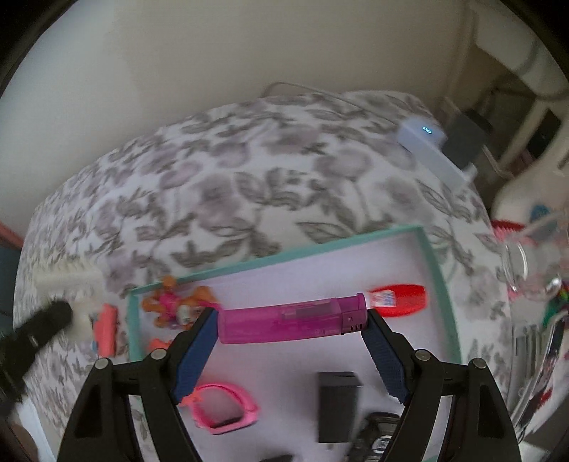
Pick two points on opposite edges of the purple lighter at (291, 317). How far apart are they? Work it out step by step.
Physical span ≈ 1.9 cm
Edge pixels: (290, 303), (294, 339)
Span in pixels = √((294 − 290)² + (339 − 303)²) = 36 px
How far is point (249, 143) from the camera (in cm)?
26.5
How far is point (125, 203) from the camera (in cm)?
26.4
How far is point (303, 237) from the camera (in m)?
0.211
